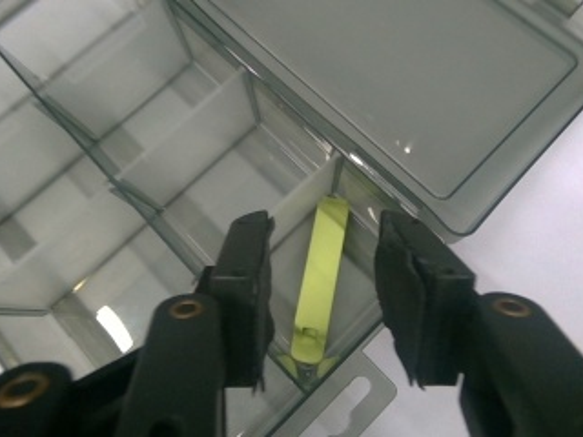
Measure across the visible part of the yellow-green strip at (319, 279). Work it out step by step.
Physical span ~ 1.2 cm
Edges: (303, 277), (334, 282)
Apparent span = sqrt((334 - 303)**2 + (282 - 277)**2) = 31 px
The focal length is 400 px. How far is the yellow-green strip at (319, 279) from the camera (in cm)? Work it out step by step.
Depth = focal length * physical span / apparent span = 400 * 1.2 / 31 = 15.5 cm
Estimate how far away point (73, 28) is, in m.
0.187
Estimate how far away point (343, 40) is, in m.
0.190
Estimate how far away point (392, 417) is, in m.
0.153
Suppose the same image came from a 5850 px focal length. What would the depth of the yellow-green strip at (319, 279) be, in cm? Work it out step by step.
Depth = focal length * physical span / apparent span = 5850 * 1.2 / 31 = 226.5 cm
